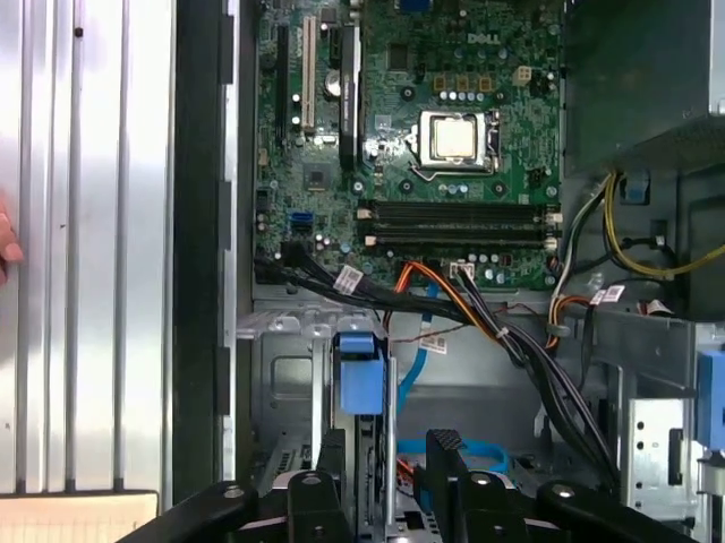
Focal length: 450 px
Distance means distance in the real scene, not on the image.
1. Distance, the spot at pixel column 344, row 221 to the spot at pixel column 270, row 200?
Straight line: 61 mm.
2. So how far away from us is the spot at pixel column 332, row 84 in this picture?
351 mm from the camera.
3. How much is the distance from the spot at pixel column 40, row 315 to the spot at pixel column 100, row 423?
Around 104 mm.
